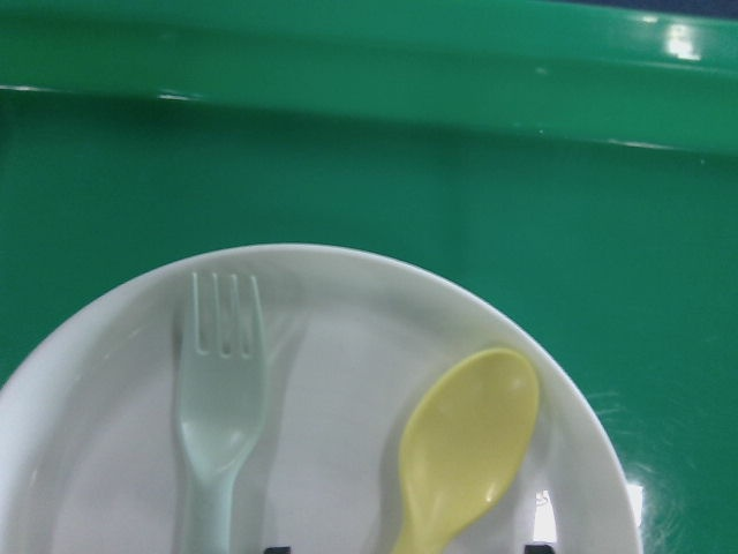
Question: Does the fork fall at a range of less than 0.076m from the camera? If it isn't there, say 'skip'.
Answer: Nope

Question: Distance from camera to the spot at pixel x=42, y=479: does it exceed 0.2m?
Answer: Nope

